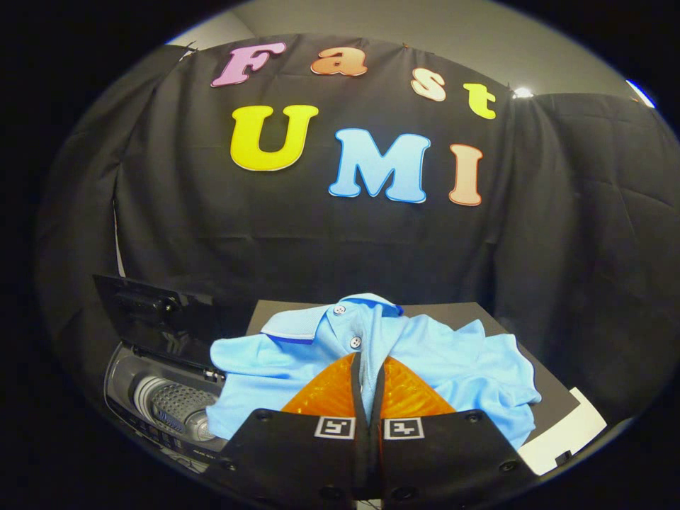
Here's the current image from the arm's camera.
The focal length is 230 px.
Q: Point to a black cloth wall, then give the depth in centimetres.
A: (x=269, y=234), 81 centimeters
